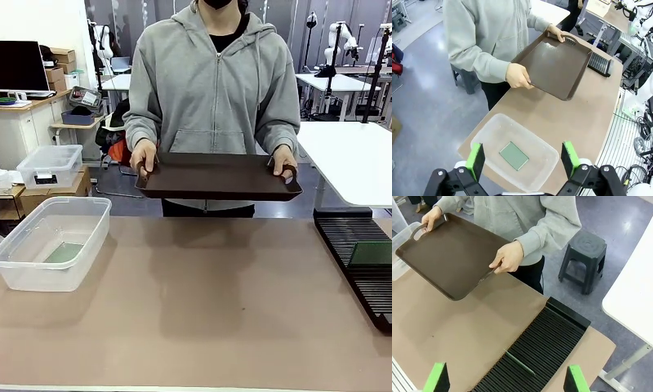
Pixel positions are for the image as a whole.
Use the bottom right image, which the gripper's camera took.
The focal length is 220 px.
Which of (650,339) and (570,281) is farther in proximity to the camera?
(570,281)

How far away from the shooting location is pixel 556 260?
2107 millimetres

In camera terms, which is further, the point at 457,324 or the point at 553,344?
the point at 457,324

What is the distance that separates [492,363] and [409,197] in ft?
9.291

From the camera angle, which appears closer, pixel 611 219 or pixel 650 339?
pixel 650 339

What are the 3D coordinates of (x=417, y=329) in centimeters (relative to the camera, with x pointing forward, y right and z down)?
(81.2, -43.1, 14.4)

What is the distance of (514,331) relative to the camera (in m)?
0.786

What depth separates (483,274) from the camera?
704 mm

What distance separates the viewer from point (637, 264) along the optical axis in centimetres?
92.1

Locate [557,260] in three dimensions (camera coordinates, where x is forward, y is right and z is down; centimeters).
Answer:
(210.1, 34.5, -32.3)

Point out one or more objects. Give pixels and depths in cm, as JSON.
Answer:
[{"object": "rack", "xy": [546, 339], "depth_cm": 74.0}]

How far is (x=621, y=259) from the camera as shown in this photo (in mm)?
2060

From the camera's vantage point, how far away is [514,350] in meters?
0.726

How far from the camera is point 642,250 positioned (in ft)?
3.175

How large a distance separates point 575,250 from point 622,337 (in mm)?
786

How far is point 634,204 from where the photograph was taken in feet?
8.486

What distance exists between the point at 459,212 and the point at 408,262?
7.044 ft

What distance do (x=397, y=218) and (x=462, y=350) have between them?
195.4 centimetres
